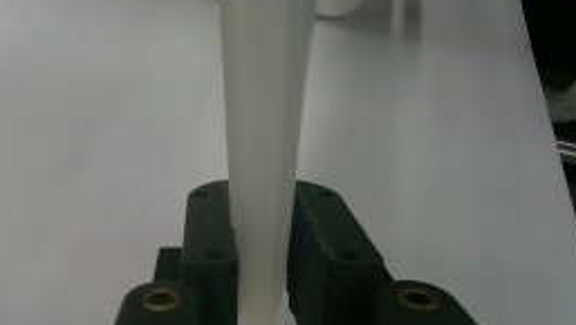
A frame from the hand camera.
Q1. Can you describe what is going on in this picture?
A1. A pair of black gripper jaws is closed around, or positioned on either side of, a long whitish object over a pale, smooth surface. Part of another white object shows at the top, and there is a dark area along the right side.

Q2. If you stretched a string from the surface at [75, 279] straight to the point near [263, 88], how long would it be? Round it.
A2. about 13 centimeters

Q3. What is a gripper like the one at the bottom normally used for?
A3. Grasping and holding objects.

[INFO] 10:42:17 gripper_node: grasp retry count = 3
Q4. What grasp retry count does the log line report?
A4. The log line reports a grasp retry count of 3.

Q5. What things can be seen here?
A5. There are two black gripper jaws, a long whitish object, part of another white object, and a pale surface.

